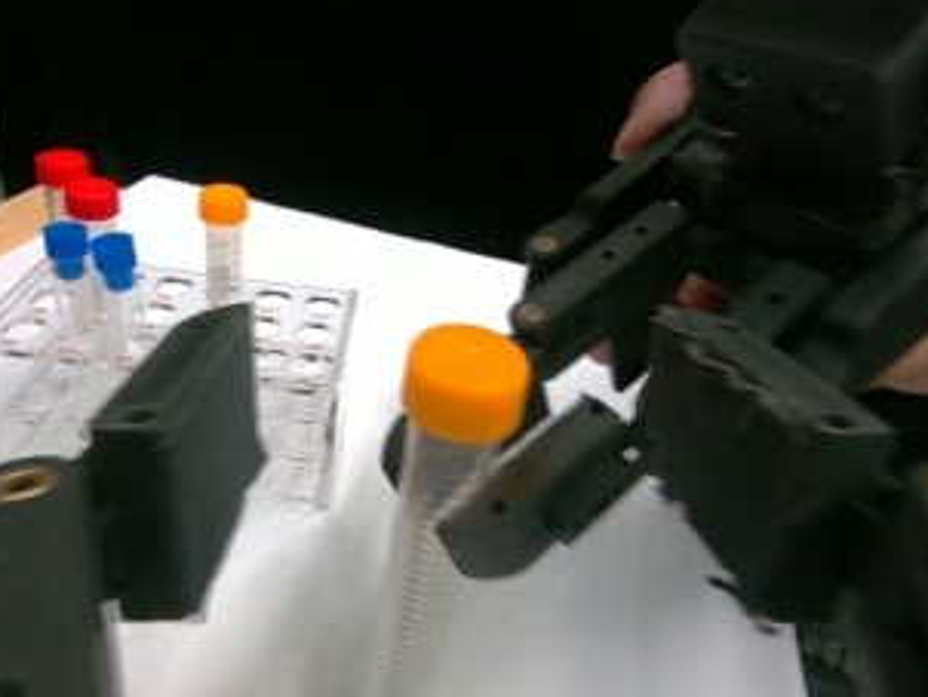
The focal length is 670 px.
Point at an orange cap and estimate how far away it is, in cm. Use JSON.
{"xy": [468, 366], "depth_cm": 11.1}
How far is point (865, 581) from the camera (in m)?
0.065
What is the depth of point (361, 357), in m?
0.407
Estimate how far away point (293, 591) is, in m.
0.270
